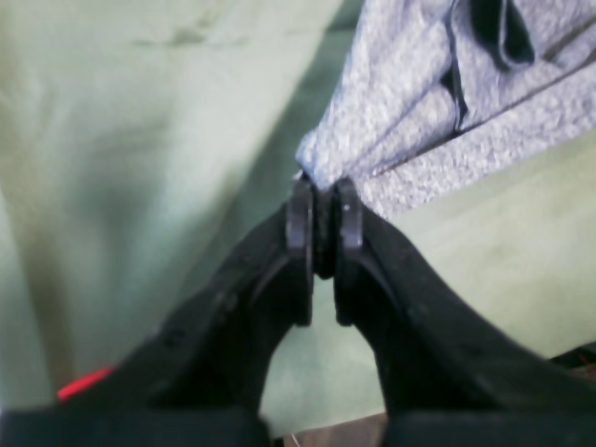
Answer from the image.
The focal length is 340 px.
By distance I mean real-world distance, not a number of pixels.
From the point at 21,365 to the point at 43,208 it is 9 centimeters.
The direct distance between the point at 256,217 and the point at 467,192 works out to 13 centimeters.
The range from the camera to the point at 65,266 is 19 centimeters.
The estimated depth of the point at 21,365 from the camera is 19 centimeters.
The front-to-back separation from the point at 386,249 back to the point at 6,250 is 10 centimeters.
